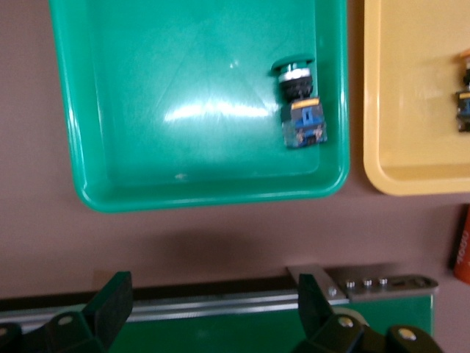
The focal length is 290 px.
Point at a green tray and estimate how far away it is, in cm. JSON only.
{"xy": [172, 103], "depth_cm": 27.2}
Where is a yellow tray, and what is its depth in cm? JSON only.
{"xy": [416, 152], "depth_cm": 28.9}
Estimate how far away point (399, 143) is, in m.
0.287
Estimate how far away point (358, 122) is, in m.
0.278
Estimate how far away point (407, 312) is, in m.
0.236
